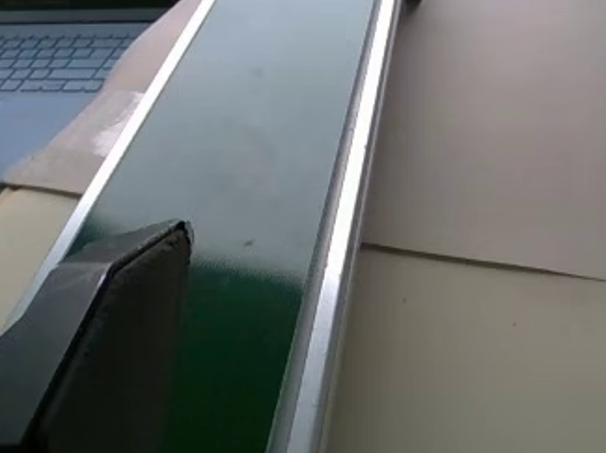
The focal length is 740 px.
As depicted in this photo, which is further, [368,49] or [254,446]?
[368,49]

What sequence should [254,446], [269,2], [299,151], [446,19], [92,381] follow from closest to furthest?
1. [92,381]
2. [254,446]
3. [299,151]
4. [269,2]
5. [446,19]

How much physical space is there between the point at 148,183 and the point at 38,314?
178 mm

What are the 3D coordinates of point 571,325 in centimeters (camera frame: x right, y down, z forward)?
(9.8, 3.6, 26.0)

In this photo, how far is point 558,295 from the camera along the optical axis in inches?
10.72

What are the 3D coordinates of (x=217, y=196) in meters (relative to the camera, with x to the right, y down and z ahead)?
(-0.026, -0.009, 0.235)

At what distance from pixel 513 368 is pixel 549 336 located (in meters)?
0.020

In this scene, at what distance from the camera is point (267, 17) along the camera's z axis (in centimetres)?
31.7

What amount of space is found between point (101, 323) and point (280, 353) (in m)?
0.113

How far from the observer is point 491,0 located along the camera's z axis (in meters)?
0.453

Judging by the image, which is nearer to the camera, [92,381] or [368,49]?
[92,381]

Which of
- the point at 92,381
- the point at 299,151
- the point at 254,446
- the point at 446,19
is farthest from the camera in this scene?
the point at 446,19

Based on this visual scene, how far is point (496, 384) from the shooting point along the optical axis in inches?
9.68

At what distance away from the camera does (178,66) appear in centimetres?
29.8

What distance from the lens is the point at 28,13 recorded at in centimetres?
67.7

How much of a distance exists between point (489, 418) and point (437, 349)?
0.033m

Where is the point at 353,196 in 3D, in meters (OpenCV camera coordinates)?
(0.016, -0.009, 0.224)

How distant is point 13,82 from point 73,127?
0.728ft

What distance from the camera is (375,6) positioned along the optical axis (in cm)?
30.9

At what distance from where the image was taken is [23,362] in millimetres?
69

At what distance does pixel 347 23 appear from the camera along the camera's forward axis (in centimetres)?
30.0

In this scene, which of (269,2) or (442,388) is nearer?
(442,388)
